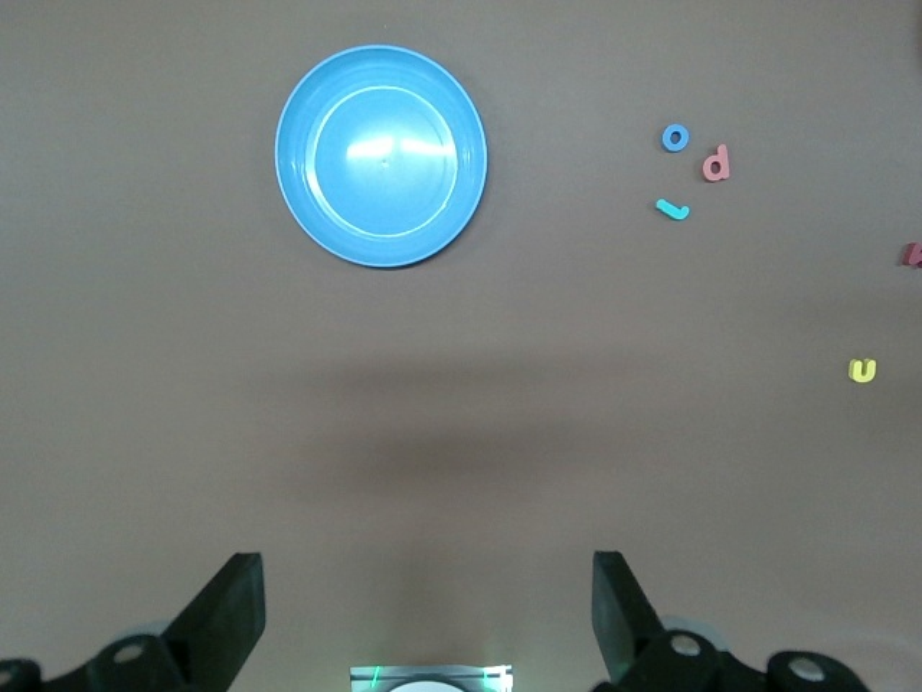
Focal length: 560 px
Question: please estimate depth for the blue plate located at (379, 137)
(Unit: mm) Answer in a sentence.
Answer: The blue plate located at (379, 137) is at a depth of 533 millimetres.

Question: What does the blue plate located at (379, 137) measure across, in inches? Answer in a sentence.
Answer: The blue plate located at (379, 137) is approximately 7.7 inches in width.

